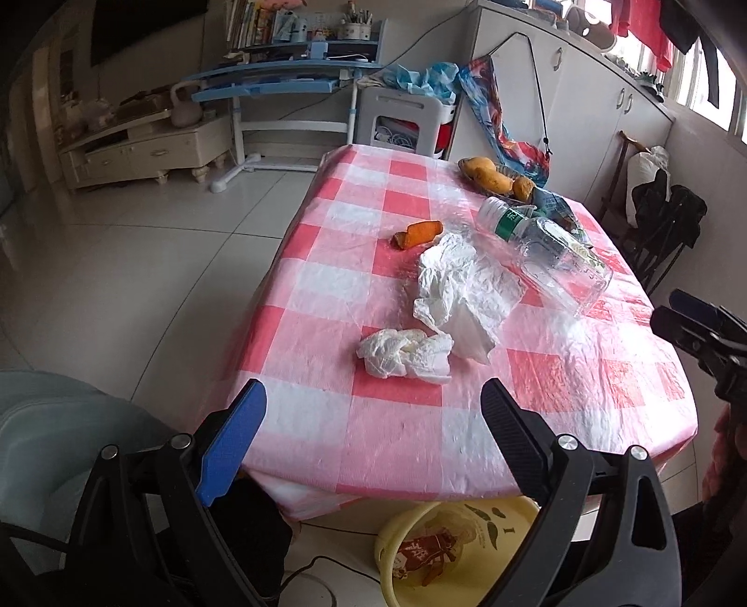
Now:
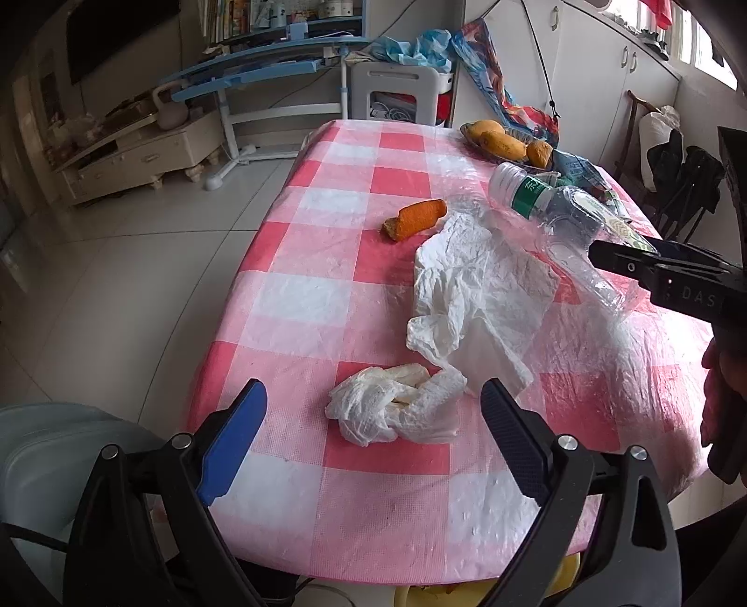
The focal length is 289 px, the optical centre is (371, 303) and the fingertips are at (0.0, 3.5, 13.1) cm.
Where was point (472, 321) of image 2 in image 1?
[458, 306]
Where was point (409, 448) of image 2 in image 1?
[413, 384]
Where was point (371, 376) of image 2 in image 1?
[388, 333]
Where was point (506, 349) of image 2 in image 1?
[483, 325]
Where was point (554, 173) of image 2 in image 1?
[532, 206]
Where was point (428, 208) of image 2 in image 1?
[429, 227]
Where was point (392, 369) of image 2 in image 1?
[402, 331]
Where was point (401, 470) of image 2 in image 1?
[408, 400]
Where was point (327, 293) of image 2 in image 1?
[353, 280]
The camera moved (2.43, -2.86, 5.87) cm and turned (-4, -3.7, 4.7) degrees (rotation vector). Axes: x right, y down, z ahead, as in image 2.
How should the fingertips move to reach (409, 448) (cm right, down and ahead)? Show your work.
Match in image 1: (413, 384)
Lens distortion: too large to triangulate
Depth ≈ 11.8 cm
Right of the camera ≈ 1.7 cm
Down from the camera ≈ 6.6 cm
Offset = (right, down, depth) - fingertips = (1.7, 6.6, 11.8) - (0.0, 3.5, 13.1) = (1.7, 3.1, -1.3) cm
Between the fingers? no
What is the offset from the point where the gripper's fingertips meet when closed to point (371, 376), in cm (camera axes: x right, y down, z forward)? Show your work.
Match in image 1: (388, 333)
Lens distortion: small
Without the rotation = (388, 333) rotated by (4, 3.7, -4.7) degrees = (408, 311)
Parallax in y = 311 - 376 = -65 px
Pixels from centre = 311 - 303 = 8 px
Depth = (focal length × move down - pixels from centre × move ahead) / parallax = (289 × (-2.86) - 8 × 5.87) / (-65) = (-826.54 - 46.96) / (-65) = -873.5 / (-65) = 13.4 cm
Right of the camera = (x - centre x) × depth / focal length = (371 - 371) × 13.4 / 289 = 0.0 cm
Down from the camera = (y - centre y) × depth / focal length = (376 - 303) × 13.4 / 289 = 3.4 cm
Offset = (right, down, depth) - fingertips = (0.0, 3.4, 13.4) - (0.0, 3.5, 13.1) = (0.0, -0.1, 0.3) cm
Between the fingers? yes
